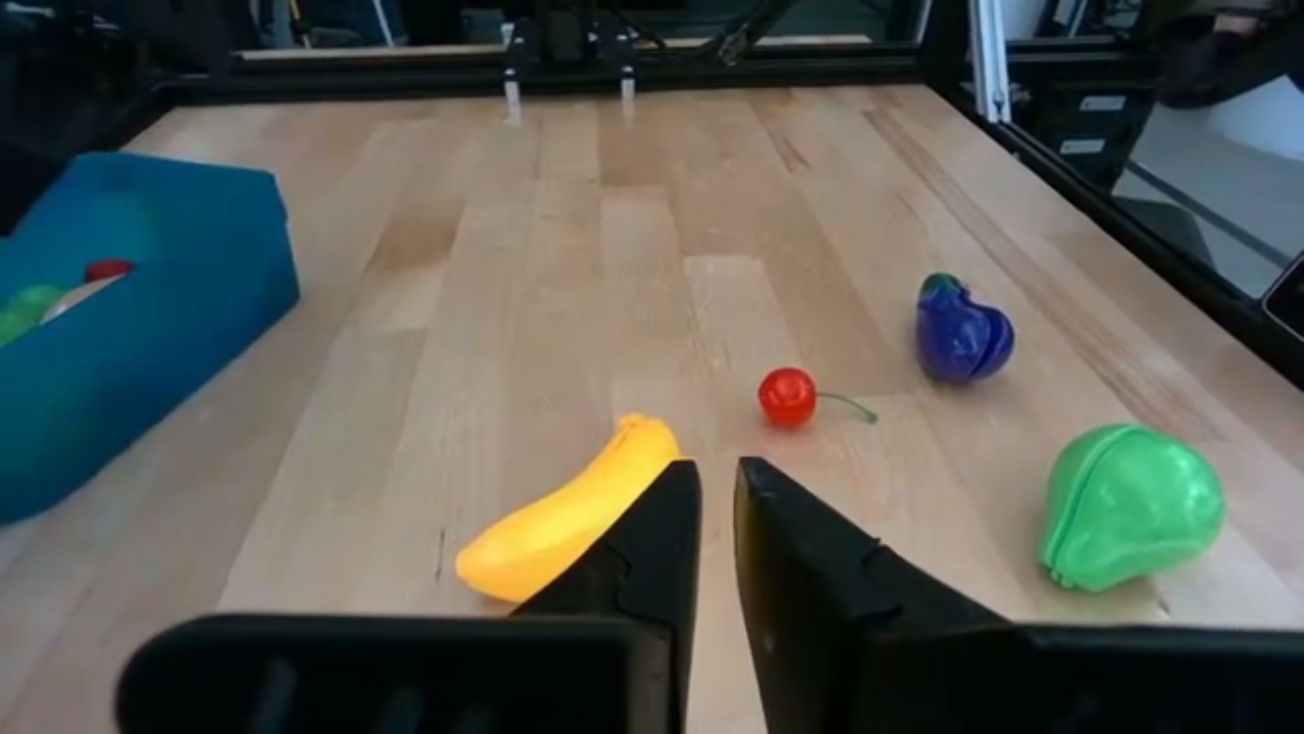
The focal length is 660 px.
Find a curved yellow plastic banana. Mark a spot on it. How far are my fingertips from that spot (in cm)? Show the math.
Where the fingertips would meet: pixel (719, 489), depth ≈ 11.0 cm
Curved yellow plastic banana: pixel (536, 541), depth ≈ 21.4 cm
Forward = object depth − fingertip depth = 21.4 − 11.0 = 10.4 cm
Right of the fingertips ≈ -4.9 cm
Down from the fingertips ≈ 3.5 cm
Straight-line distance = √(forward² + right² + down²) = √(10.4² + (-4.9)² + 3.5²) = 12.0 cm
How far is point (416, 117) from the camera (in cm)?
57.7
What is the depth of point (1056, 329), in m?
0.347
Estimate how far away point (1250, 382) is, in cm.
31.7
